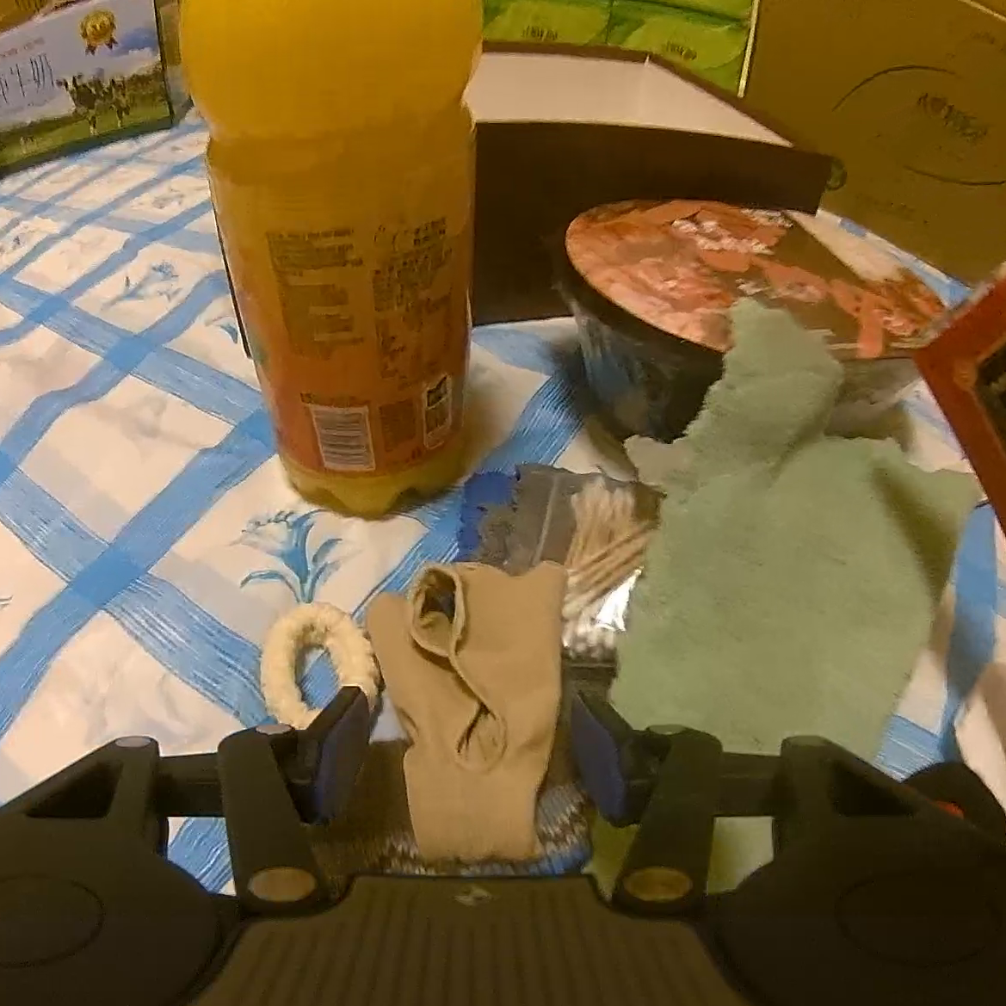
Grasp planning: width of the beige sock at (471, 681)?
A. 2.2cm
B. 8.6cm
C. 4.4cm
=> C.
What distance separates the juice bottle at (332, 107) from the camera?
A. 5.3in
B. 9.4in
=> A.
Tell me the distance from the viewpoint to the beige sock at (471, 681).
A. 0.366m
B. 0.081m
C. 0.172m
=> C.
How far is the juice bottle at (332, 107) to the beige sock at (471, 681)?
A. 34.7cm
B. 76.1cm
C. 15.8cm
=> C.
